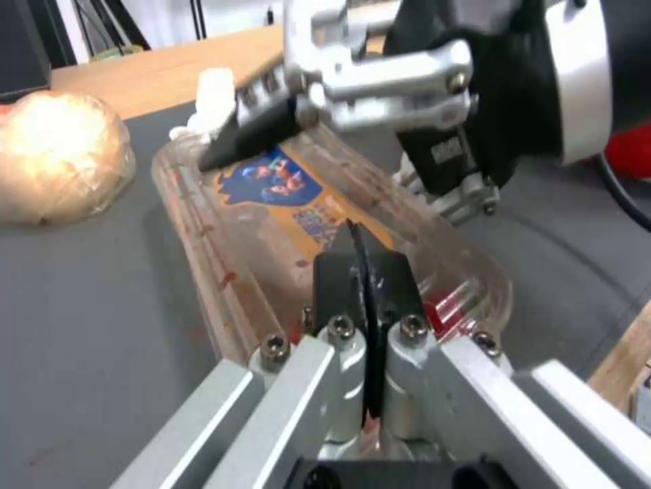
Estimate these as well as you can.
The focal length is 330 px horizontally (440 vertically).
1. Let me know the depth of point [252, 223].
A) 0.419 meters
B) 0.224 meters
B
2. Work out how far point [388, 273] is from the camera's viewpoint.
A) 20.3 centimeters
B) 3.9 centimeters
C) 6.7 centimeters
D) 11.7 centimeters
D
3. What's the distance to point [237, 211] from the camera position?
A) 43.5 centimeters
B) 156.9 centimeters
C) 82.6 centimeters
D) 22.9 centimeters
D
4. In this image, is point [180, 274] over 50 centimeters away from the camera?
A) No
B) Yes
A
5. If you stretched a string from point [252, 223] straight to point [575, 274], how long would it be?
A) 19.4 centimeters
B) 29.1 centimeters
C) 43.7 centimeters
A
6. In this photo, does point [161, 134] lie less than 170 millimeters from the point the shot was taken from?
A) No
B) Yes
A
